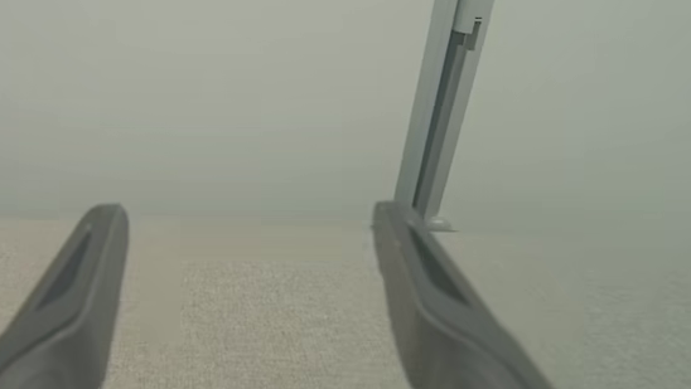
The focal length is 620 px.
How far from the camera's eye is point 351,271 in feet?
1.456

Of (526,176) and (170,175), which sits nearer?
(170,175)

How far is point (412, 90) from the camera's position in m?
0.756

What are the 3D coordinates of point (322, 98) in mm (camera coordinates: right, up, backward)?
(-28, 111, -729)

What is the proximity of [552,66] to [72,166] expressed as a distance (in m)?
0.585

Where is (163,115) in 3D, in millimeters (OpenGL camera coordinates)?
(-206, 88, -685)

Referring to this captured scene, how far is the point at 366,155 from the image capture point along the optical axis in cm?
77.8

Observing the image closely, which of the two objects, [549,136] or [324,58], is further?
[549,136]

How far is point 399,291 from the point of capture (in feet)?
0.309

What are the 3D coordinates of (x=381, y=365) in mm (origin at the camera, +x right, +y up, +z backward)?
(18, -92, -352)

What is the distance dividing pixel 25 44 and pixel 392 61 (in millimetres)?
407

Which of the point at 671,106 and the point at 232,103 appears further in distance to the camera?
the point at 671,106

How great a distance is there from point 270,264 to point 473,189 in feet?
1.521

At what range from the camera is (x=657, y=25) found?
0.797 metres

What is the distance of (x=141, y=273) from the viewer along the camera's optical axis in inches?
15.73

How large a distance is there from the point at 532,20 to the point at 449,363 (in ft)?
2.430

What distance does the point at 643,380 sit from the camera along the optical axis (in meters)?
0.378

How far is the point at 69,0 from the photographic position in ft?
1.974

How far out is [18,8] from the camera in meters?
0.590

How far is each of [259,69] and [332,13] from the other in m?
0.103

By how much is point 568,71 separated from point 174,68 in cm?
47.6
